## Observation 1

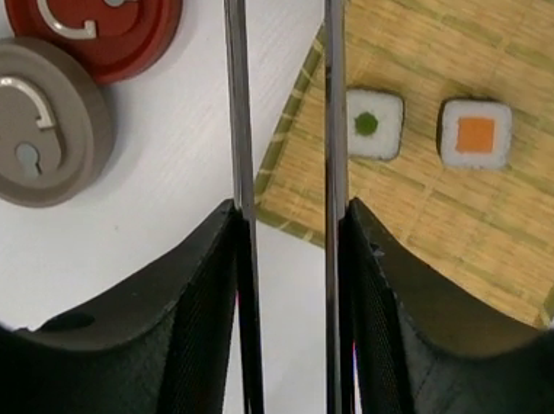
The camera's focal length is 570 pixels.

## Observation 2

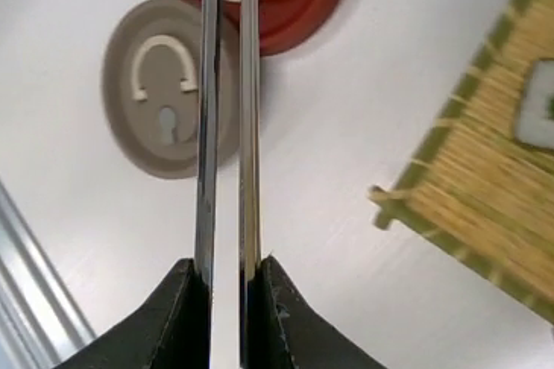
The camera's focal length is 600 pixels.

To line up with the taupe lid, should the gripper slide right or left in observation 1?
Left
